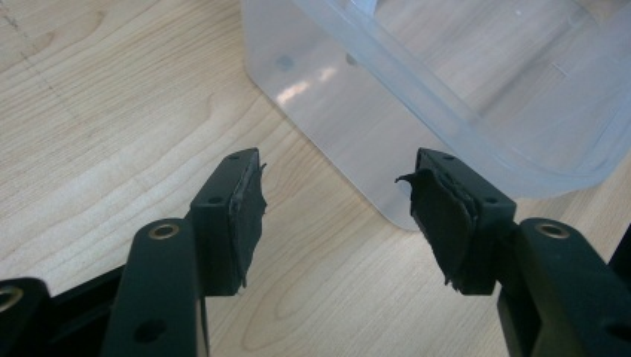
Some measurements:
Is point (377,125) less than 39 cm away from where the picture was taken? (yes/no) Yes.
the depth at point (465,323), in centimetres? 18.4 cm.
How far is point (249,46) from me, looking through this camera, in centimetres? 19.4 cm.
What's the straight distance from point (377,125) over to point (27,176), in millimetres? 206 mm.
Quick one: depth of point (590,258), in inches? 2.4 in.
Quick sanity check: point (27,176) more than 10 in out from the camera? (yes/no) No.
